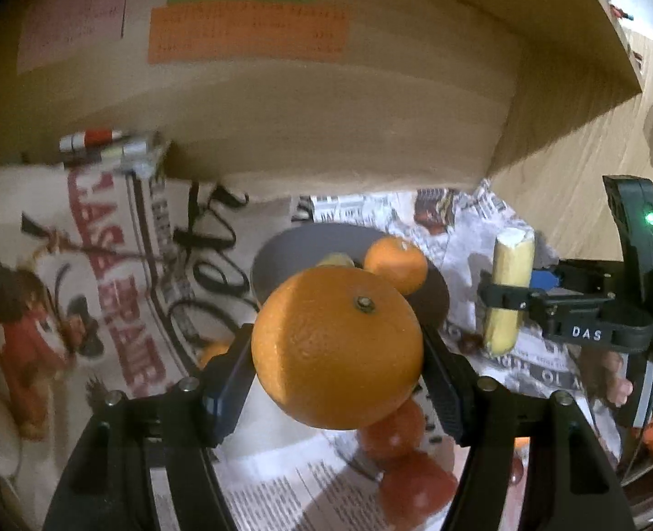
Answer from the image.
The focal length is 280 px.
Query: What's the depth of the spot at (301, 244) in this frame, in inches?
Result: 12.1
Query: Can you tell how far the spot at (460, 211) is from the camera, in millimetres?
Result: 465
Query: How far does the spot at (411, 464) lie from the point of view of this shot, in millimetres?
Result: 134
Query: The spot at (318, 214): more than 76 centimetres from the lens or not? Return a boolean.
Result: false
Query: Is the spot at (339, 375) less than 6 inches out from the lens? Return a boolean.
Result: true
